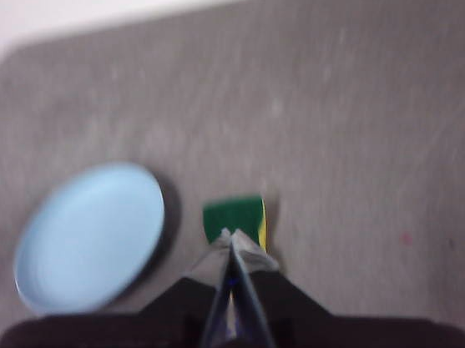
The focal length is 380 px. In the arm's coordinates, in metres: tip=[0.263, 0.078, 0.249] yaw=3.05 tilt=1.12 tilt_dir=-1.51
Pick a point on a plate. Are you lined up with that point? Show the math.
Plate: pixel (89, 236)
Spot straight below the gripper: below the image
Error right in the image ≈ -0.258 m
Error up in the image ≈ 0.184 m
Image right, in the arm's axes = (cos(yaw), sin(yaw)) = (cos(3.05), sin(3.05)) = (-0.996, 0.091)
Image up, in the arm's axes = (-sin(yaw), cos(yaw)) = (-0.091, -0.996)
Move = error right * image right + error up * image up = -0.258 * (-0.996, 0.091) + 0.184 * (-0.091, -0.996) = (0.240, -0.207) m
Goal = tip + move = (0.263, 0.078) + (0.240, -0.207) = (0.503, -0.129) m
Distance to move = sqrt(0.240^2 + (-0.207)^2) = 0.317 m
Lined up (within 0.02 m)? 0.317 >= 0.02, so no
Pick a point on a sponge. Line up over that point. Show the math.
Sponge: pixel (235, 218)
Spot straight below the gripper: below the image
Error right in the image ≈ -0.054 m
Error up in the image ≈ 0.149 m
Image right, in the arm's axes = (cos(yaw), sin(yaw)) = (cos(3.05), sin(3.05)) = (-0.996, 0.091)
Image up, in the arm's axes = (-sin(yaw), cos(yaw)) = (-0.091, -0.996)
Move = error right * image right + error up * image up = -0.054 * (-0.996, 0.091) + 0.149 * (-0.091, -0.996) = (0.040, -0.153) m
Goal = tip + move = (0.263, 0.078) + (0.040, -0.153) = (0.303, -0.075) m
Distance to move = sqrt(0.040^2 + (-0.153)^2) = 0.158 m
Lined up already (within 0.02 m)? 0.158 >= 0.02, so no
